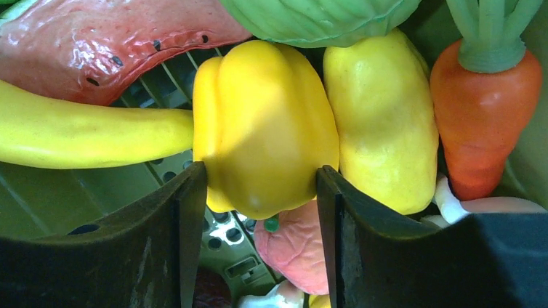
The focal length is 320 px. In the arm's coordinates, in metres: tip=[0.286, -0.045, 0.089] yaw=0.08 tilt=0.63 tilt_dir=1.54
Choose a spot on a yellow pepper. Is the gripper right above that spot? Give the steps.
Yellow pepper: at (264, 133)
Spot straight below the gripper: (263, 171)
Error right in the picture: about 0.001 m
Error up in the picture: about 0.020 m
Picture right, in the arm's axes = (cos(yaw), sin(yaw)) = (cos(0.08), sin(0.08)) = (0.997, 0.080)
Picture up, in the arm's axes = (-sin(yaw), cos(yaw)) = (-0.080, 0.997)
Move = error right * picture right + error up * picture up = 0.001 * (0.997, 0.080) + 0.020 * (-0.080, 0.997) = (-0.001, 0.020) m
Target = tip + move = (0.286, -0.045) + (-0.001, 0.020) = (0.285, -0.025) m
Length of the move = sqrt((-0.001)^2 + 0.020^2) = 0.02002 m
Lined up (within 0.02 m)? 0.02002 >= 0.02, so no
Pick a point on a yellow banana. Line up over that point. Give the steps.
Yellow banana: at (27, 129)
Spot straight below the gripper: (263, 171)
Error right in the picture: about -0.102 m
Error up in the picture: about 0.023 m
Picture right, in the arm's axes = (cos(yaw), sin(yaw)) = (cos(0.08), sin(0.08)) = (0.997, 0.080)
Picture up, in the arm's axes = (-sin(yaw), cos(yaw)) = (-0.080, 0.997)
Move = error right * picture right + error up * picture up = -0.102 * (0.997, 0.080) + 0.023 * (-0.080, 0.997) = (-0.104, 0.015) m
Target = tip + move = (0.286, -0.045) + (-0.104, 0.015) = (0.182, -0.030) m
Length of the move = sqrt((-0.104)^2 + 0.015^2) = 0.105 m
Already lined up (within 0.02 m)? 0.105 >= 0.02, so no
